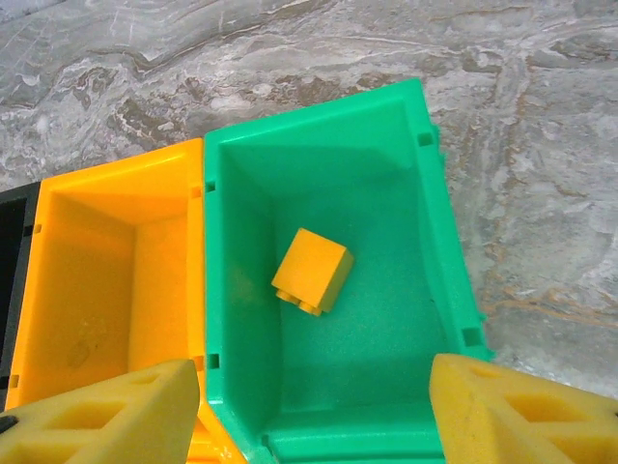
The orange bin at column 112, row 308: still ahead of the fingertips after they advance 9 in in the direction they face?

no

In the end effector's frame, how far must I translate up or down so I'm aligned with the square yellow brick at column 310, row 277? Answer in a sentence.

The up/down offset of the square yellow brick at column 310, row 277 from the tool axis, in the gripper's own frame, is 1.7 in down.

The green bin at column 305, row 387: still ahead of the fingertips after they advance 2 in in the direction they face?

yes

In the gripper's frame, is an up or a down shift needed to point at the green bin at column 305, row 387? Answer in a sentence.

In the gripper frame, the vertical direction toward the green bin at column 305, row 387 is down.

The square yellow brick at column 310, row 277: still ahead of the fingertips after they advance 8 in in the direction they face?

no

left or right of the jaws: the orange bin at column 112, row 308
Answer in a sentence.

Compared with the jaws, the orange bin at column 112, row 308 is off to the left.

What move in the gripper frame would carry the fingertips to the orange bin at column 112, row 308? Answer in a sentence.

In the end effector's frame, the offset from the fingertips to the orange bin at column 112, row 308 is 5.3 in left, 3.3 in down and 5.5 in forward.

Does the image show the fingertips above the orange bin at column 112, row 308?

No.

